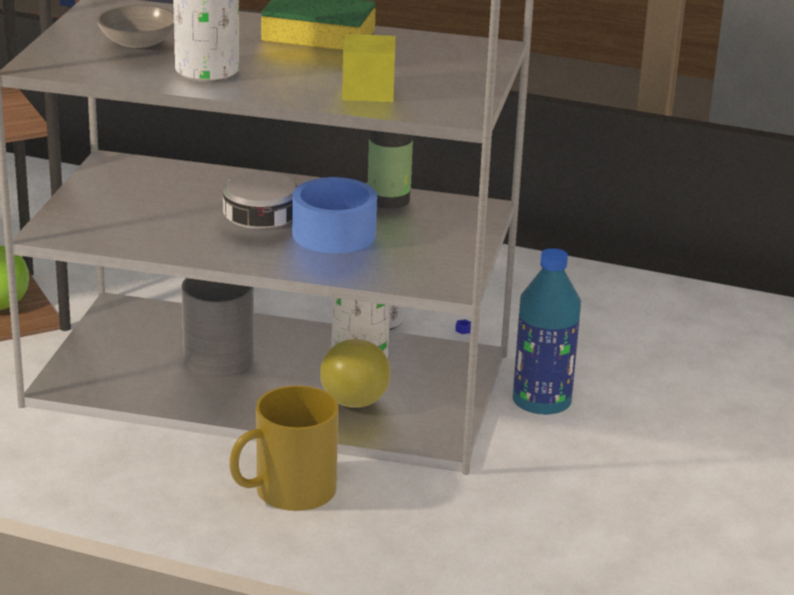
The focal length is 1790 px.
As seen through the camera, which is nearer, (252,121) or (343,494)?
(343,494)

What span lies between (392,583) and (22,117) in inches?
28.88

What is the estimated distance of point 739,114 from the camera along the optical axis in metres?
3.708

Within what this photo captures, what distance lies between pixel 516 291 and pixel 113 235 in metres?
0.589

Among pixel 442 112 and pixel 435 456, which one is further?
pixel 435 456

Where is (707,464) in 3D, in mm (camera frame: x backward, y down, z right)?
(-1974, 184, 343)

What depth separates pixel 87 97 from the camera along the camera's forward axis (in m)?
2.624

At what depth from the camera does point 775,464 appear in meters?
1.979

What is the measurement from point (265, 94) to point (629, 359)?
616 millimetres

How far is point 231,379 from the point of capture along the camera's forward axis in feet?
6.796

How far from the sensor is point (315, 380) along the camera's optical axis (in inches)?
81.74

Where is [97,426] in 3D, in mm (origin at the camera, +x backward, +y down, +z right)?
(-1999, 144, -336)

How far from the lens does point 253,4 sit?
5218 mm

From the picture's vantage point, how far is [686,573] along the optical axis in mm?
1798

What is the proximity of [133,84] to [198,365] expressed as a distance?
0.390 metres

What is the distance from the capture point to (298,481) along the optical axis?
1852 mm
